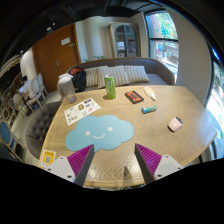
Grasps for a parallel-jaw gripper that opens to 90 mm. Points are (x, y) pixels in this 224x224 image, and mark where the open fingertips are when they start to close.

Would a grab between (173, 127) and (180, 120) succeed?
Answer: No

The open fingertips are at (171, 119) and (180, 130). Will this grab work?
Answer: Yes

